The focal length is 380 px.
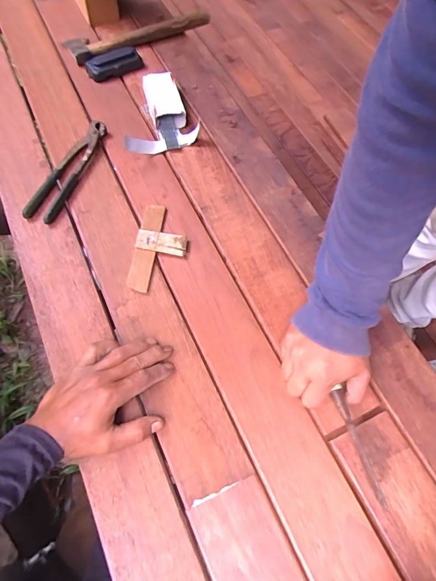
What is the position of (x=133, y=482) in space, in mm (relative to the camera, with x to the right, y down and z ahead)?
(-96, 217, 424)

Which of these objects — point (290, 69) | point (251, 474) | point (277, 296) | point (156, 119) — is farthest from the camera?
point (290, 69)

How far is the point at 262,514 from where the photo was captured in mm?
420

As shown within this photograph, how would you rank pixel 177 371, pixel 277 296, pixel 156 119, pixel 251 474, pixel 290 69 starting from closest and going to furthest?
pixel 251 474, pixel 177 371, pixel 277 296, pixel 156 119, pixel 290 69

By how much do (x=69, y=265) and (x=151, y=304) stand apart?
13.2 cm

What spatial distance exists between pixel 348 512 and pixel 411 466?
0.096 metres

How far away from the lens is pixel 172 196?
0.610 metres

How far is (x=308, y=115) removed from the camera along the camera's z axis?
1284 mm

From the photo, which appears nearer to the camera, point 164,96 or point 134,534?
point 134,534

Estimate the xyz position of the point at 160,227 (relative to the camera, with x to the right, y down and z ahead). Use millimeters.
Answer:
(-89, -98, 585)

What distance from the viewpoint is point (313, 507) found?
42.6cm

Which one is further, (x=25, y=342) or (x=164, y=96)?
(x=25, y=342)

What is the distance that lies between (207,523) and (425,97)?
0.442 metres

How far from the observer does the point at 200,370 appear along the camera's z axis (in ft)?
1.605

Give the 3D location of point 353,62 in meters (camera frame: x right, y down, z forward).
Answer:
(0.522, -0.877, 1.447)

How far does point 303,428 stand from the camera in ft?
1.527

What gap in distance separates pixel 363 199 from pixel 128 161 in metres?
0.443

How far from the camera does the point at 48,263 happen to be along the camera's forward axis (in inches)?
21.19

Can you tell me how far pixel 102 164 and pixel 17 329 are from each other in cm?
121.5

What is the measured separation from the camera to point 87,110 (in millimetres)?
685

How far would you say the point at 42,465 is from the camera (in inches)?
15.28

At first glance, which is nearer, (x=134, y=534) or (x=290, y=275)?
(x=134, y=534)

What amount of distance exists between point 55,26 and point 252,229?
1.987 ft
